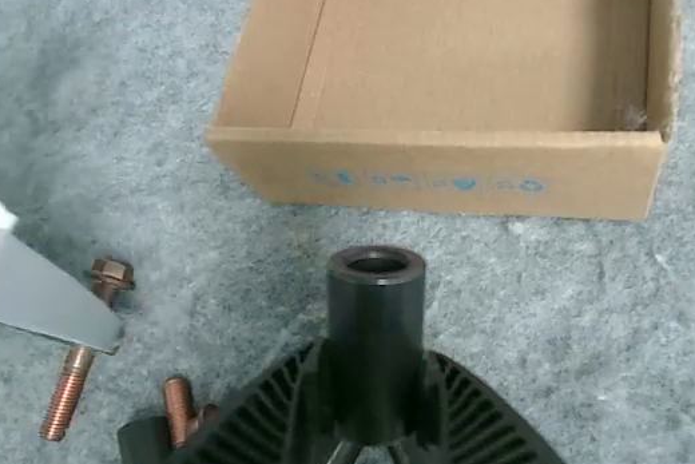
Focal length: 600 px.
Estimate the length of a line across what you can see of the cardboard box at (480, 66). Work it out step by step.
True size ≈ 15.2 cm
Edge pixels: (234, 58), (676, 74)
Size in the image = √((676 - 234)² + (74 - 58)²) = 442 px
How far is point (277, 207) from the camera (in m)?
0.254
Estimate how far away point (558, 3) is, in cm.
25.5
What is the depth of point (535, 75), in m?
0.245
